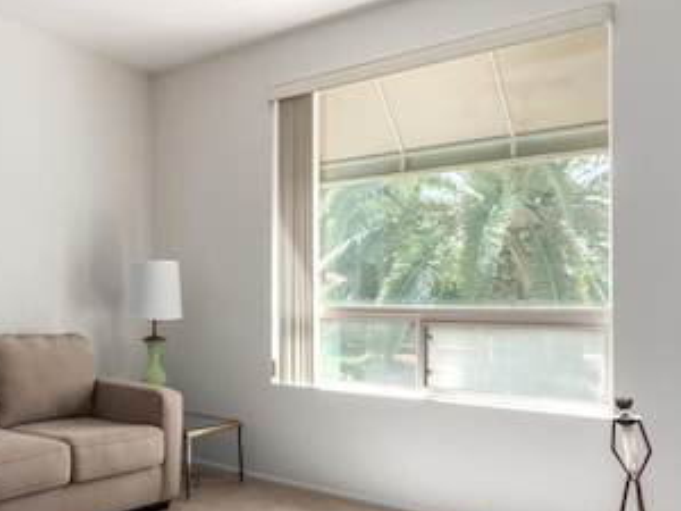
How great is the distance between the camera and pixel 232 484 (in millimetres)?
4375

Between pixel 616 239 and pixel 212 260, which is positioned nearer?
pixel 616 239

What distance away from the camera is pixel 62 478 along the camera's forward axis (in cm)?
317

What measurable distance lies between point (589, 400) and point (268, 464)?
1841mm

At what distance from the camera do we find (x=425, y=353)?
413 centimetres

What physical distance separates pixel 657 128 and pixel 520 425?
1425 millimetres

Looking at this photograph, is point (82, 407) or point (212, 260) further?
point (212, 260)

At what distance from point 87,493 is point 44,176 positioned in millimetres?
1991

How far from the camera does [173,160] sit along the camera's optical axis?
502 cm

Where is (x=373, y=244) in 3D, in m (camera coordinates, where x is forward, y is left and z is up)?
(4.35, -0.17, 0.06)

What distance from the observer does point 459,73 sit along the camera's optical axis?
404 centimetres

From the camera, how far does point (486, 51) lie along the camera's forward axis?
3852mm

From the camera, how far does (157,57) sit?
191 inches

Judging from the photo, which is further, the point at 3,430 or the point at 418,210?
the point at 418,210

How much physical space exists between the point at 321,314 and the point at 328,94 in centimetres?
131

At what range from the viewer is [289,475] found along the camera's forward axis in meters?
4.41

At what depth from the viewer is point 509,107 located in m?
3.90

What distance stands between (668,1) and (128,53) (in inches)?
119

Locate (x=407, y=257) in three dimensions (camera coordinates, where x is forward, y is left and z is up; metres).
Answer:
(4.22, -0.34, -0.01)

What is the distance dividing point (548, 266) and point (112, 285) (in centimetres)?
267

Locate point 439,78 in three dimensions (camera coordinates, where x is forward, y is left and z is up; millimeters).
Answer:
(4101, -494, 930)
